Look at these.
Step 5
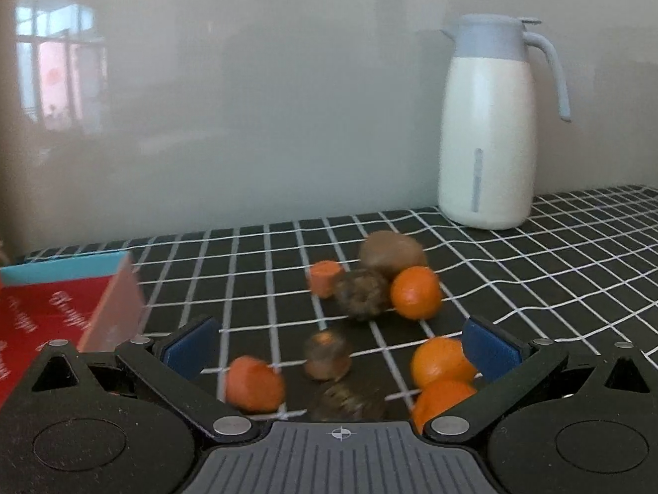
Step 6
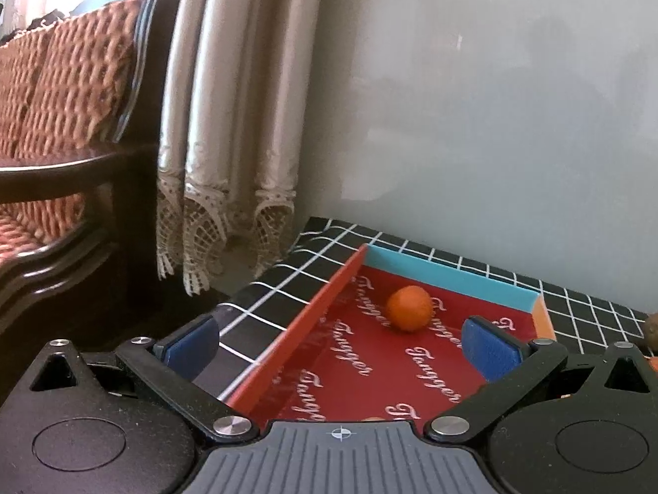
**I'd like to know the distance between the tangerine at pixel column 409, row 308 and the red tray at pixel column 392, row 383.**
Approximately 6.7 centimetres.

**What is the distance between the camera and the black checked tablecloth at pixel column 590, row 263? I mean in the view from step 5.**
Approximately 34.7 centimetres.

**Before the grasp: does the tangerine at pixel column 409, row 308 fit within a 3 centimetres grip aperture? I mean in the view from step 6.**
Nope.

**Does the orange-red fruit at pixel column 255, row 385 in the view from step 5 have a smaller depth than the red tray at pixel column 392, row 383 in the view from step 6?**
Yep.

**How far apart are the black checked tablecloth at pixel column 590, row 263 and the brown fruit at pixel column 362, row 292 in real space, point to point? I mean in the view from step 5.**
Approximately 26.9 centimetres.

